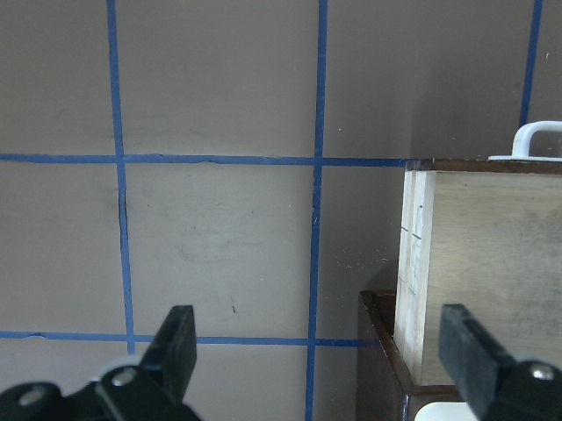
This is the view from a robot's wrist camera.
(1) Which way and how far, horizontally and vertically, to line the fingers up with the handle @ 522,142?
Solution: right: 8.8 inches, up: 2.0 inches
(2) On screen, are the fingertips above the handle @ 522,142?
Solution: no
